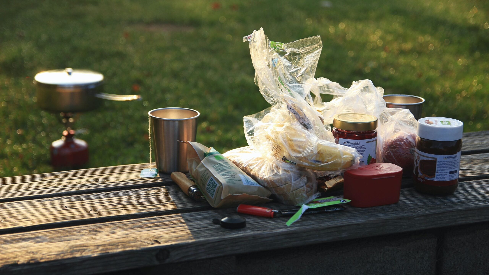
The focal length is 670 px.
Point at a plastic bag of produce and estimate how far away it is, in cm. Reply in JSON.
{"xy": [292, 107], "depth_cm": 109.6}
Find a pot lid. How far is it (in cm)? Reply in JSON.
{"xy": [69, 77], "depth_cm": 190.3}
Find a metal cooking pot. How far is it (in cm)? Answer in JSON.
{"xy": [73, 90], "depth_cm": 185.1}
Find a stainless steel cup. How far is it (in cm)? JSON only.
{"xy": [170, 136], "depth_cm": 116.5}
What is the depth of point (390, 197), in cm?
105.0
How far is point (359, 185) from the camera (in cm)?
103.5
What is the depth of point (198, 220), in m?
1.016
